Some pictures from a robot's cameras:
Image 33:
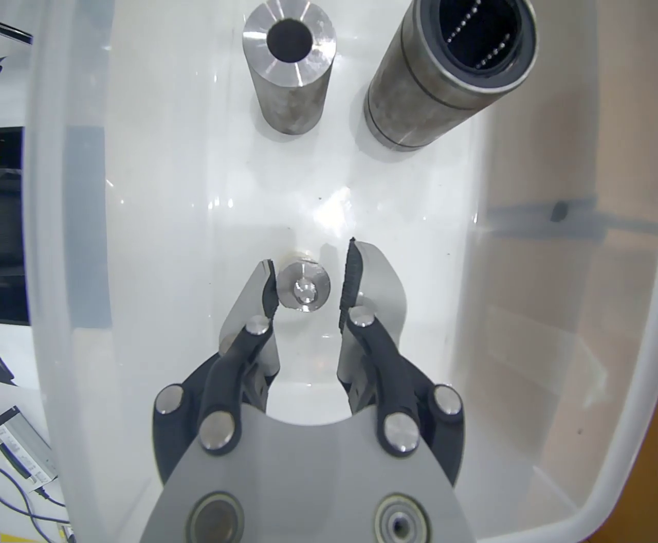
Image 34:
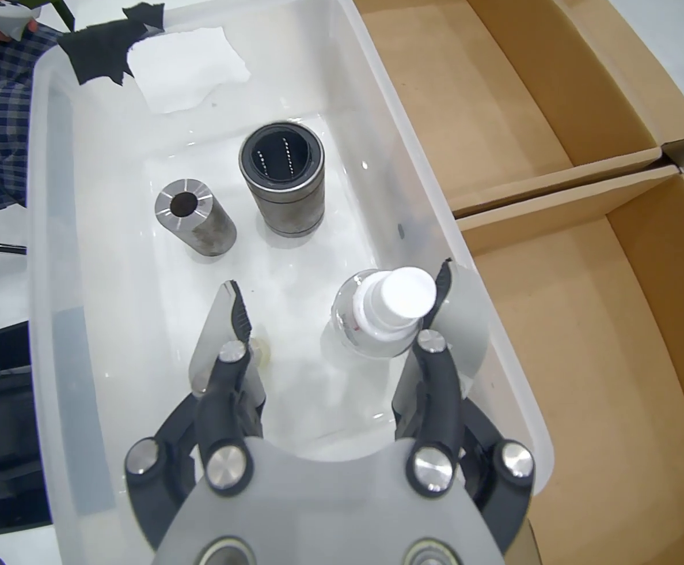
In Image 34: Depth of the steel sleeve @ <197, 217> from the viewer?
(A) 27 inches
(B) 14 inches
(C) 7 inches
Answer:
C
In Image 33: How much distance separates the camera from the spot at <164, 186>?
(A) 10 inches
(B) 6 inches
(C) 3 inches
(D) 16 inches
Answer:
B
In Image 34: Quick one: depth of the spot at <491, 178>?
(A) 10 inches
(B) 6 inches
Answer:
A
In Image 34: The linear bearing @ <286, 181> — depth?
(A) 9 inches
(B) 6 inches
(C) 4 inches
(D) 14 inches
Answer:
B
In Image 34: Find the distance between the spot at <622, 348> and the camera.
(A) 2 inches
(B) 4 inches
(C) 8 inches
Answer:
C
